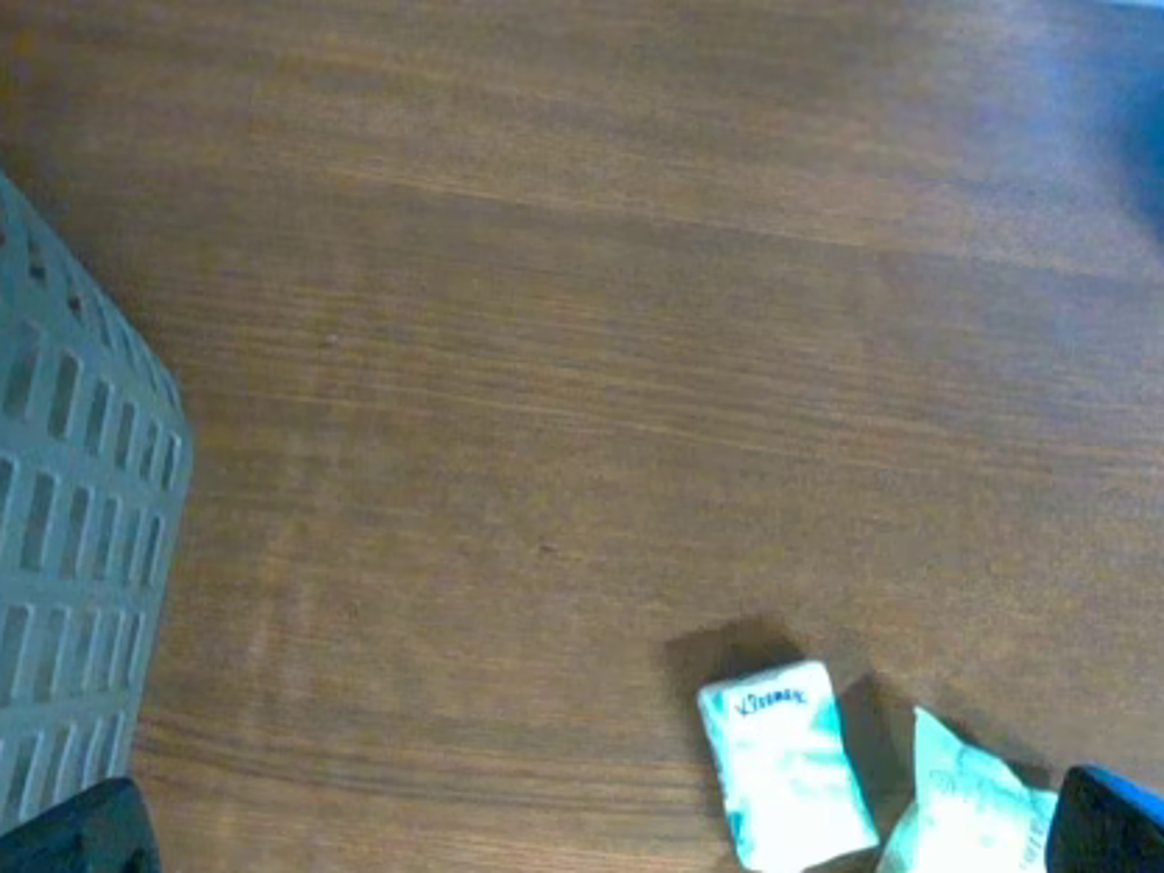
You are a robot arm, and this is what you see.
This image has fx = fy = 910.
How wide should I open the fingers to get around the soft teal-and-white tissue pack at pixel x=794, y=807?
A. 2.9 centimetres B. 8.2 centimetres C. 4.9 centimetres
C
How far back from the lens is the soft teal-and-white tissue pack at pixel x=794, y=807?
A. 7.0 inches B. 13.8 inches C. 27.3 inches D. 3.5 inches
B
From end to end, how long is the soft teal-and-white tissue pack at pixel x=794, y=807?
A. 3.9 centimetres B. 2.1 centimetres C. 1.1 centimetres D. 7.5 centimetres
D
